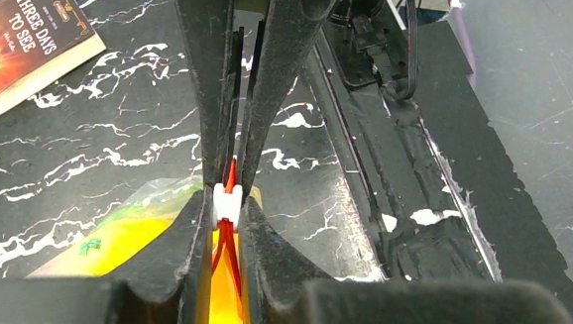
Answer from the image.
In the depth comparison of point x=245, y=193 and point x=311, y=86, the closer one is point x=245, y=193.
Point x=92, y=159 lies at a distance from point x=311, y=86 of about 22.1 centimetres.
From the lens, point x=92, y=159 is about 39.1 centimetres away.
